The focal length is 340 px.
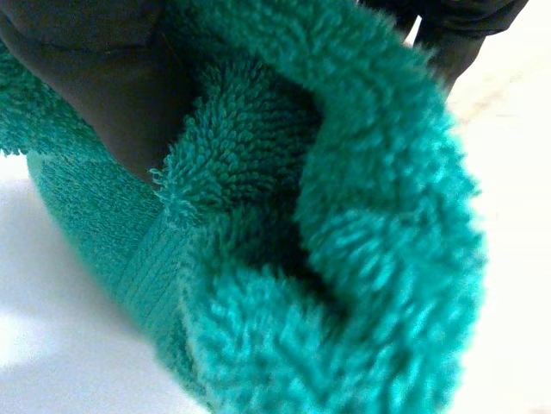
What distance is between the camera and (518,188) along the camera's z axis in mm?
491

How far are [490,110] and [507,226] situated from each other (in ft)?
0.60

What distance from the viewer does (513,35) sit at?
531 mm

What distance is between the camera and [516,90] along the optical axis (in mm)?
516

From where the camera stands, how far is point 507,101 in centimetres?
51.8

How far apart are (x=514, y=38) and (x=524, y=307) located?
0.41 m

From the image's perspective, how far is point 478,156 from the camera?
20.43 inches

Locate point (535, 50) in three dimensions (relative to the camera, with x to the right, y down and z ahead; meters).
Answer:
(0.404, -0.236, 0.517)

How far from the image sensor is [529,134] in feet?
1.64

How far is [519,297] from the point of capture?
0.47 m

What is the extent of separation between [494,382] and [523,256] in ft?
0.58

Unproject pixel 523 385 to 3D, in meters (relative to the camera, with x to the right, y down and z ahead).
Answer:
(0.332, 0.241, 0.446)

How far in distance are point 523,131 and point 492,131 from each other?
40 millimetres

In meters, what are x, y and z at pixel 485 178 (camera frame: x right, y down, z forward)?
(0.323, -0.038, 0.510)

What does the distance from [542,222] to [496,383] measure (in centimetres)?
23.0

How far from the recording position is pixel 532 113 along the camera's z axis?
502 millimetres

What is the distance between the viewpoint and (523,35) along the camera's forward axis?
52.8 centimetres
